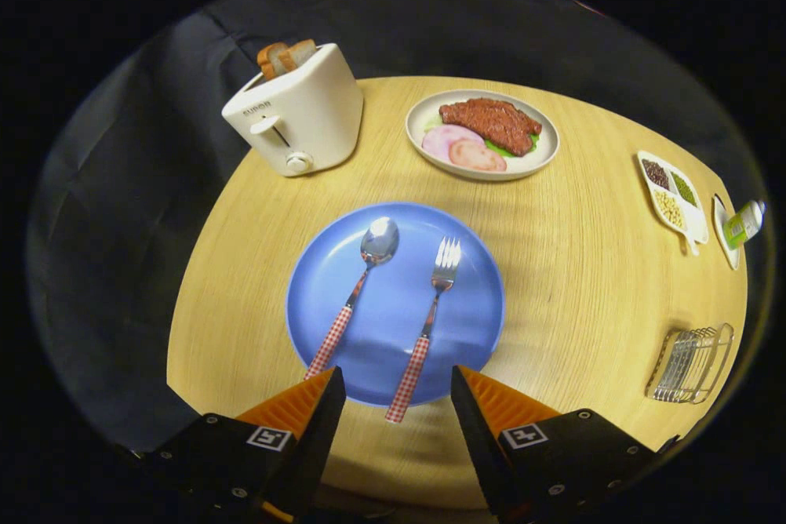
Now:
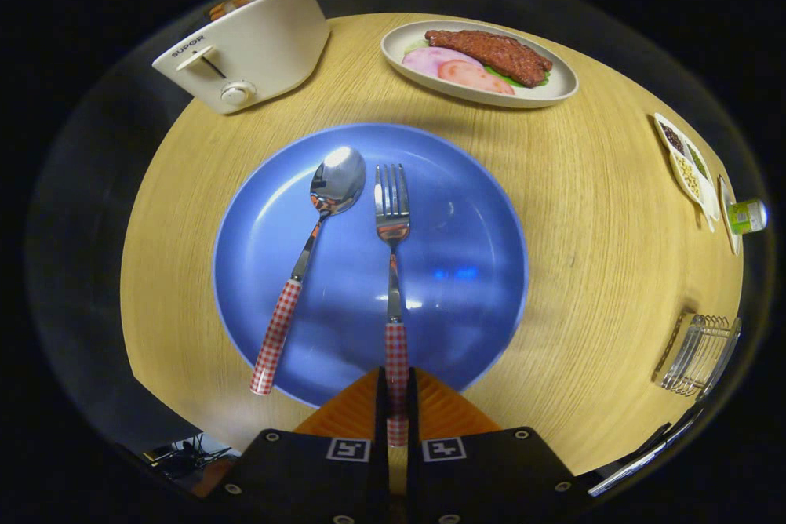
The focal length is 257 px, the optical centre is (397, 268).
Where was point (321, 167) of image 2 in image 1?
[368, 232]
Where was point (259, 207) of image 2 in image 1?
[320, 261]
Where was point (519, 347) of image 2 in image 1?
[508, 363]
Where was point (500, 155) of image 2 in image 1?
[493, 223]
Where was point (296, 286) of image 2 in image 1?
[348, 311]
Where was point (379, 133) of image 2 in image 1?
[406, 210]
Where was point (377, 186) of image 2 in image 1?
[407, 248]
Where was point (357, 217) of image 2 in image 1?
[393, 269]
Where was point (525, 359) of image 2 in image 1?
[514, 373]
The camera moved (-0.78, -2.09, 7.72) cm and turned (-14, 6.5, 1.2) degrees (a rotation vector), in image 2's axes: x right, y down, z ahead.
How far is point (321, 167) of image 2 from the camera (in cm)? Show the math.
In image 1: (368, 232)
Lens distortion: too large to triangulate
Depth by eye ≈ 16.5 cm
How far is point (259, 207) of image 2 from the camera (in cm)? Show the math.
In image 1: (320, 261)
Lens distortion: too large to triangulate
Depth by eye ≈ 16.8 cm
